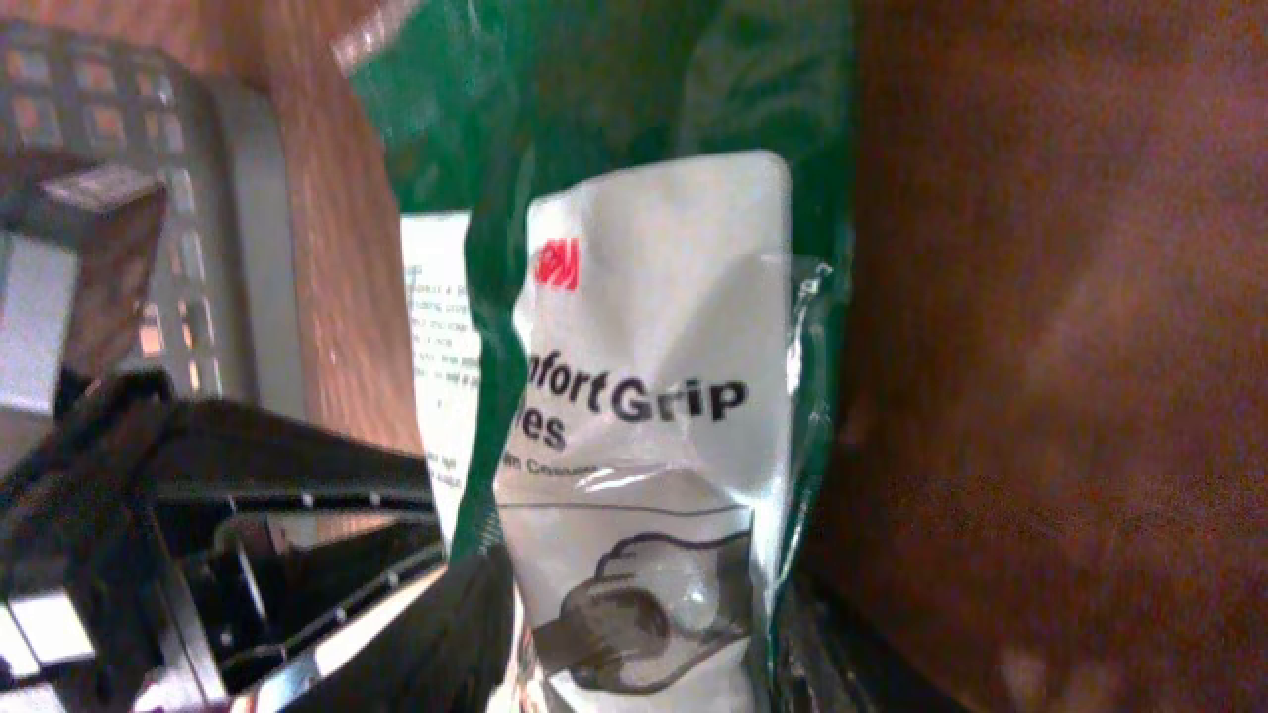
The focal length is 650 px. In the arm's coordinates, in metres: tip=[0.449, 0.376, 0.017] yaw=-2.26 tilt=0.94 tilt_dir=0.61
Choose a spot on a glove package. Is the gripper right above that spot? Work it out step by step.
Glove package: at (619, 135)
Going straight down, the gripper lands at: (626, 590)
Offset right in the image ≈ -0.004 m
Offset up in the image ≈ 0.065 m
Image right, in the arm's axes = (cos(yaw), sin(yaw)) = (cos(-2.26), sin(-2.26)) = (-0.636, -0.772)
Image up, in the arm's axes = (-sin(yaw), cos(yaw)) = (0.772, -0.636)
Move = offset right × image right + offset up × image up = -0.004 × (-0.636, -0.772) + 0.065 × (0.772, -0.636) = (0.053, -0.038) m
New position = tip + move = (0.449, 0.376) + (0.053, -0.038) = (0.502, 0.338) m
Length of the move = √(0.053² + (-0.038)²) = 0.065 m
Lined up (within 0.02 m)? 0.065 ≥ 0.02, so no
